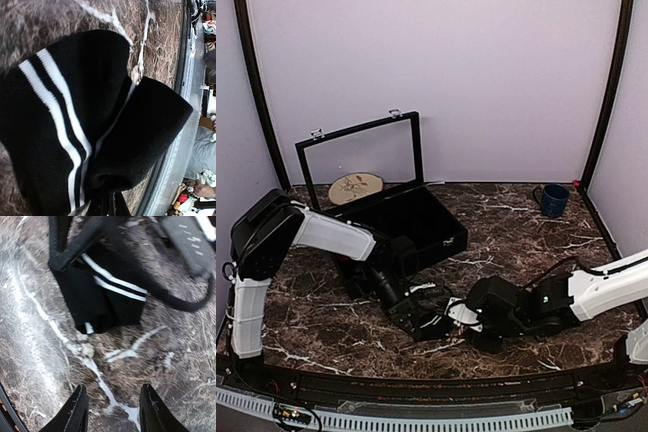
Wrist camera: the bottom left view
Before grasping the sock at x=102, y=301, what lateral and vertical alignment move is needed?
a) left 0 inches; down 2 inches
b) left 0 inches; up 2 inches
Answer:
b) left 0 inches; up 2 inches
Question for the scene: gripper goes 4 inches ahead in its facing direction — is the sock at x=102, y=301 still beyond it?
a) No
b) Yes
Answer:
a) No
